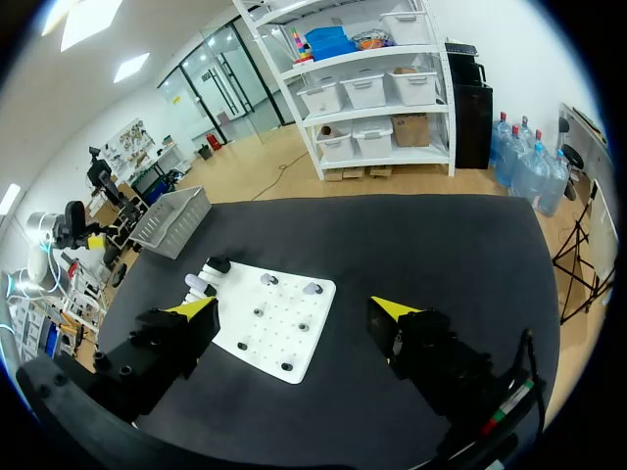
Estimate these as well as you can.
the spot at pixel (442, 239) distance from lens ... 272 millimeters.
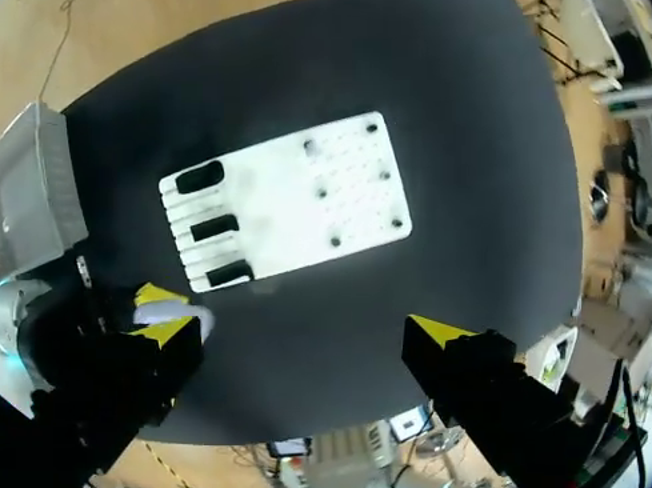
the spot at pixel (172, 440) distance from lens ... 421 millimeters.
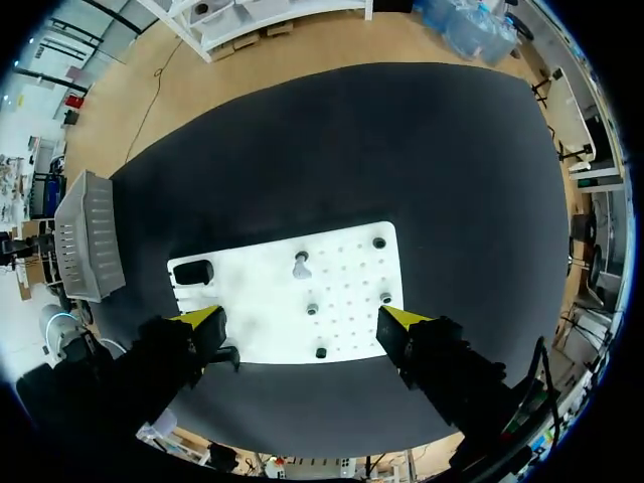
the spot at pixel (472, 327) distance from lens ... 200 millimeters.
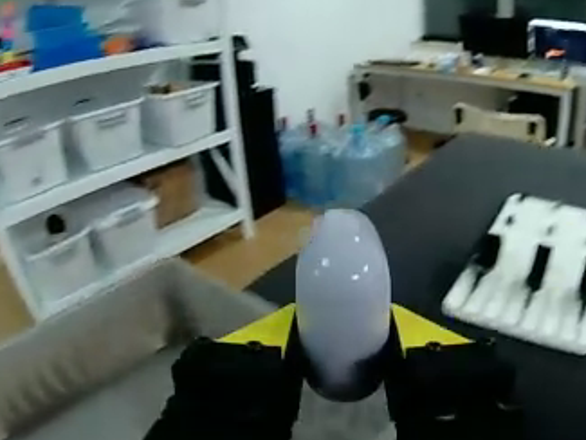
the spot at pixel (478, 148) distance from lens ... 755 millimeters.
